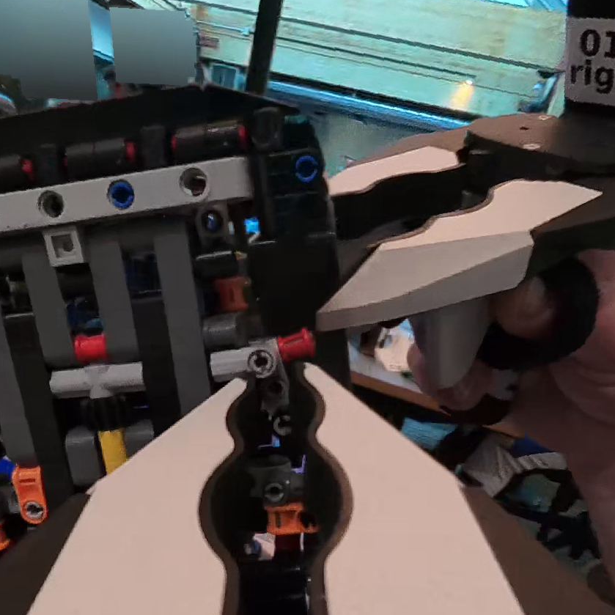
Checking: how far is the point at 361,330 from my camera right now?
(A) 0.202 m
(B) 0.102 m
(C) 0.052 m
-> A
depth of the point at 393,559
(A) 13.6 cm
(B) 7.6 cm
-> B
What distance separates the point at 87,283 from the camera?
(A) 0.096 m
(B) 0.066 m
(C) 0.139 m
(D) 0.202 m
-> C
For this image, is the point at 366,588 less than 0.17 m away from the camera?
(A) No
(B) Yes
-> B
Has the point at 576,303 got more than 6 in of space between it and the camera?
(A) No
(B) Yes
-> B
